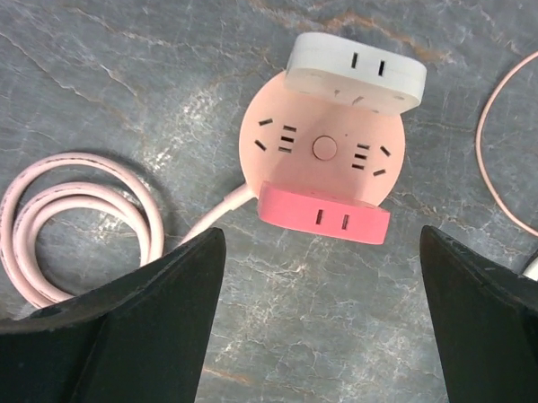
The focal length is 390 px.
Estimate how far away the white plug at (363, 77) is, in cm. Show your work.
Actual size ≈ 6.1 cm
Opposite edges: (291, 56), (422, 94)
Size in the image = sqrt((422 - 291)^2 + (94 - 56)^2) = 136 px
Depth = focal length * actual size / size in the image = 390 * 6.1 / 136 = 17.5 cm
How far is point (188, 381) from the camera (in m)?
0.109
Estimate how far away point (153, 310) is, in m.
0.087
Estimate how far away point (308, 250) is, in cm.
27.3
